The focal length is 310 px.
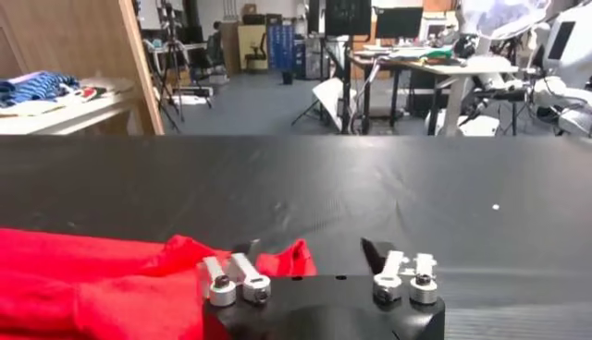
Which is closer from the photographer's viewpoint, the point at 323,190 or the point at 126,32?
the point at 323,190

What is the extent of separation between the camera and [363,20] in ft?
6.05

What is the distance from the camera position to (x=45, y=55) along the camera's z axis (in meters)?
1.27

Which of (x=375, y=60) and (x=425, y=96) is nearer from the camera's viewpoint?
(x=375, y=60)

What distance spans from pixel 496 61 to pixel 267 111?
2.87 metres

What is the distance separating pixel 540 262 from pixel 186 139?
0.54 m

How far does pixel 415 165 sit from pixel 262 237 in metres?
0.25

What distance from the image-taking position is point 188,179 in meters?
0.42

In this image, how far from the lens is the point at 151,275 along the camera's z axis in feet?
0.81

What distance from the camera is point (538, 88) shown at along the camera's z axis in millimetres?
1185

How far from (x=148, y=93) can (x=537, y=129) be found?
10.395 feet

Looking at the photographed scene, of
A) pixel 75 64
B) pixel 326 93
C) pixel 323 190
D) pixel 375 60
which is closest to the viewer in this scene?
pixel 323 190

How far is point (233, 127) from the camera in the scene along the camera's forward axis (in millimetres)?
3324

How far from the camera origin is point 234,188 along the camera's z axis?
0.39 m

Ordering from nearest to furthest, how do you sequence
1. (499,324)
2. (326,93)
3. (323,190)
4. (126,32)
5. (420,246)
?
(499,324) → (420,246) → (323,190) → (126,32) → (326,93)

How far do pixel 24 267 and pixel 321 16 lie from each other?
2.83 m

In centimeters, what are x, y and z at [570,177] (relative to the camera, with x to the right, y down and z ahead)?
(34.7, 0.3, 38.5)

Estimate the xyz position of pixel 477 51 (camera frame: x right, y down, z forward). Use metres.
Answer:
(0.824, -0.573, 1.387)

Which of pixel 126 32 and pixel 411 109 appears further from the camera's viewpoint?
pixel 411 109

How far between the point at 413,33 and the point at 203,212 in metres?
3.63

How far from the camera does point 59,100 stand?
0.87 metres

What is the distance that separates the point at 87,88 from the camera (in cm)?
98.8

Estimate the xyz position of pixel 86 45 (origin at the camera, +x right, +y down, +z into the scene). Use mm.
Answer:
(-893, -549, 1270)
